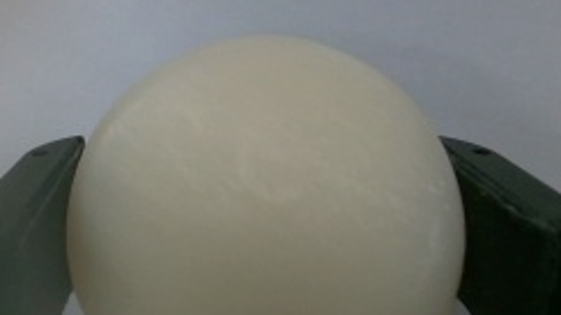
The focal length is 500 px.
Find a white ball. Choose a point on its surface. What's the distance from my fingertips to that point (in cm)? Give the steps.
Where the fingertips would meet: at (250, 166), depth ≈ 11.2 cm
White ball: at (267, 240), depth ≈ 6.5 cm
Forward = object depth − fingertip depth = 6.5 − 11.2 = -4.7 cm
Right of the fingertips ≈ -0.1 cm
Down from the fingertips ≈ 0.7 cm
Total distance = √(forward² + right² + down²) = √((-4.7)² + (-0.1)² + 0.7²) = 4.8 cm
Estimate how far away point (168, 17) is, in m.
0.142
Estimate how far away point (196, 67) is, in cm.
7.4
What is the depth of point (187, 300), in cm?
6.6
